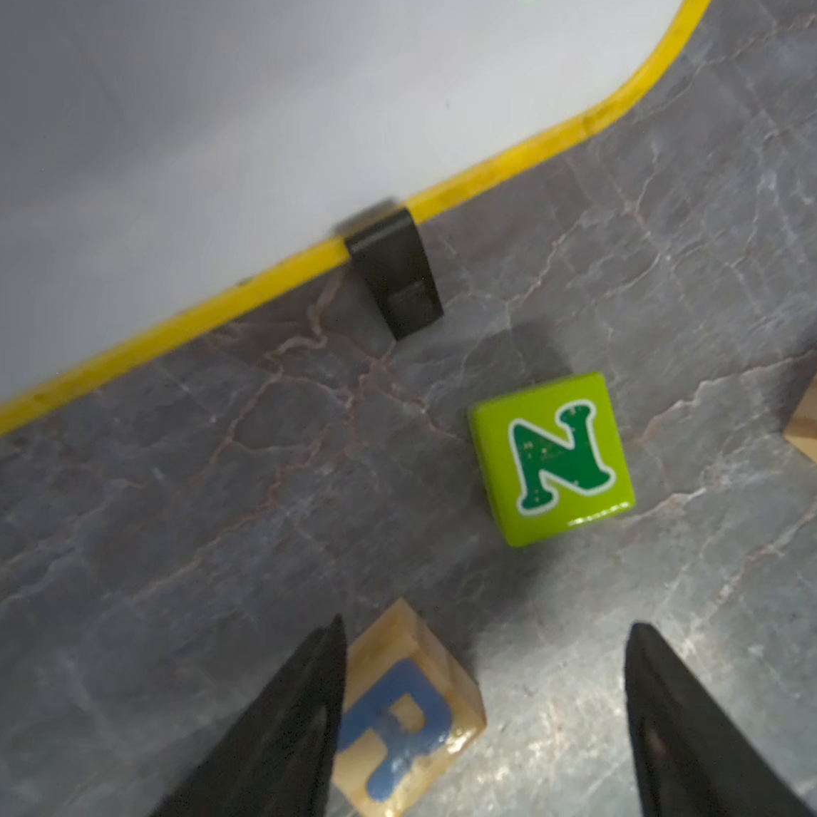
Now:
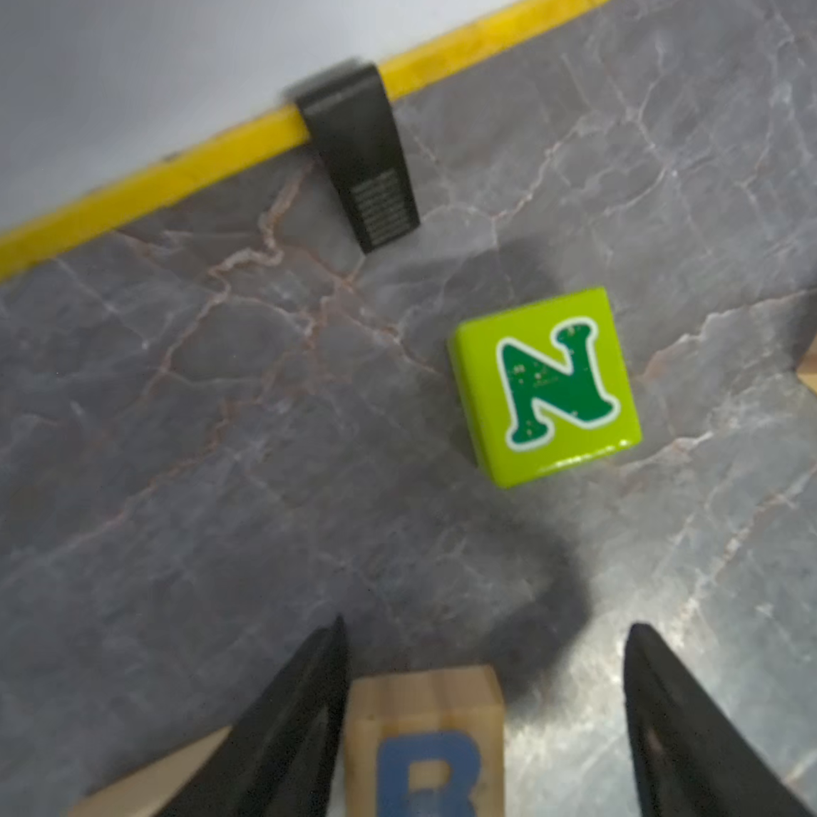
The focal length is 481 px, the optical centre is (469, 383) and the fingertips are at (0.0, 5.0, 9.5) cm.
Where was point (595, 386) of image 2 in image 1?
[594, 459]
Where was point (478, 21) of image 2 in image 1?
[492, 159]
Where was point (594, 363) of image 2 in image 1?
[593, 439]
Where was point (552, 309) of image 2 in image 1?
[556, 393]
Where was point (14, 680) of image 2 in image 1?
[105, 701]
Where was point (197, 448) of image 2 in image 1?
[256, 506]
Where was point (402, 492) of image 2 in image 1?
[428, 544]
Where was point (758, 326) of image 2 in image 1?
[748, 392]
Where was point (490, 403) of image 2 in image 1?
[503, 474]
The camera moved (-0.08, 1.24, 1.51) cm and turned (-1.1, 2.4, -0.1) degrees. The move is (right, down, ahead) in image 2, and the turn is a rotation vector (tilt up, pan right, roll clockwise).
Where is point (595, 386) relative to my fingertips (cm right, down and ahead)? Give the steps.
Match in image 1: (594, 459)
Lens distortion: small, but non-square pixels can throw off triangulation
Depth: about 8.7 cm
Right of the camera = (x - centre x) * depth / focal length = (595 - 469) * 8.7 / 481 = 2.3 cm
Down from the camera = (y - centre y) * depth / focal length = (386 - 383) * 8.7 / 481 = 0.1 cm
From the fingertips = (right, down, depth) - fingertips = (2.3, 0.1, 8.7) - (0.0, 5.0, 9.5) = (2.3, -4.9, -0.8) cm
Would closing now pinch that exact spot? no
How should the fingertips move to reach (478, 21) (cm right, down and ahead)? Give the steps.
Match in image 1: (492, 159)
Lens distortion: small
With the camera's turn undone = (492, 159) rotated by (1.1, -2.4, 0.1) degrees = (472, 148)
Parallax in y = 148 - 21 = 127 px
Pixels from centre = 148 - 383 = -235 px
Depth = (focal length * move down - pixels from centre * move ahead) / parallax = (481 * 1.24 - (-235) * 1.51) / 127 = (596.44 - (-354.85)) / 127 = 951.29 / 127 = 7.5 cm
Right of the camera: about 0.1 cm
Down from the camera: about -5.3 cm
From the fingertips = (right, down, depth) - fingertips = (0.1, -5.3, 7.5) - (0.0, 5.0, 9.5) = (0.1, -10.3, -2.0) cm
Would closing now pinch that exact spot? no
